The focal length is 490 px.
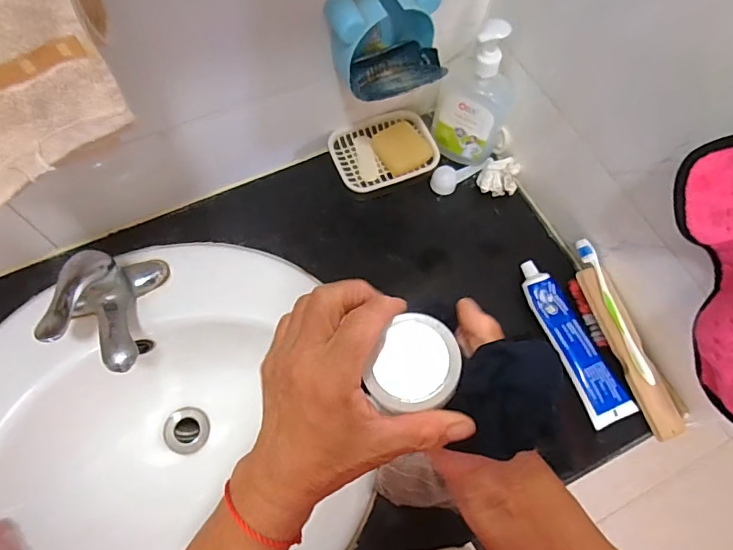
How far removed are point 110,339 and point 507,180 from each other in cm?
52.5

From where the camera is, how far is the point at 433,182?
0.682m

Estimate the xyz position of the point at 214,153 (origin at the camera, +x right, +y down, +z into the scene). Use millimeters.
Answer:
(-188, -149, 608)

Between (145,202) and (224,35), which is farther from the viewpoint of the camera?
(145,202)

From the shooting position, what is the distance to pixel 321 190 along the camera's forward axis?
2.221 ft

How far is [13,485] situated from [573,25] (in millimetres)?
762

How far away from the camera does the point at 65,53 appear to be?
0.978ft

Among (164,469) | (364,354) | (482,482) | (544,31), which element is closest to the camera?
(364,354)

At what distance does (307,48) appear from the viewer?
22.33 inches

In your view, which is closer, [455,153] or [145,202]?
[145,202]

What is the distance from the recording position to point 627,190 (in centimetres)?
53.3

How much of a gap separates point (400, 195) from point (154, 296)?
344mm

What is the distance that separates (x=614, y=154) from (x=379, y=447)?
16.81 inches

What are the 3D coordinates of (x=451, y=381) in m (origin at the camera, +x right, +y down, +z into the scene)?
(0.046, 0.058, 0.267)

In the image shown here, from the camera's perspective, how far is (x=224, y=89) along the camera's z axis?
21.70 inches

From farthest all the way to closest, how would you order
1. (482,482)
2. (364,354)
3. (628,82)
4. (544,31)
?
(544,31) > (628,82) > (482,482) > (364,354)

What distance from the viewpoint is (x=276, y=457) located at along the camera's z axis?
27.0cm

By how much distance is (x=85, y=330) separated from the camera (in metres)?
0.573

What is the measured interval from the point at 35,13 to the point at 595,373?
0.602 meters

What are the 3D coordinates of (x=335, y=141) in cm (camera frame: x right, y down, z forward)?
(-4.3, -18.1, 68.2)

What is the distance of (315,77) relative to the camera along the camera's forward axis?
60.5cm

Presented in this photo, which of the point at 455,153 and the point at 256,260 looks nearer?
the point at 256,260

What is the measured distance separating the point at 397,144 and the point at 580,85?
0.773 ft
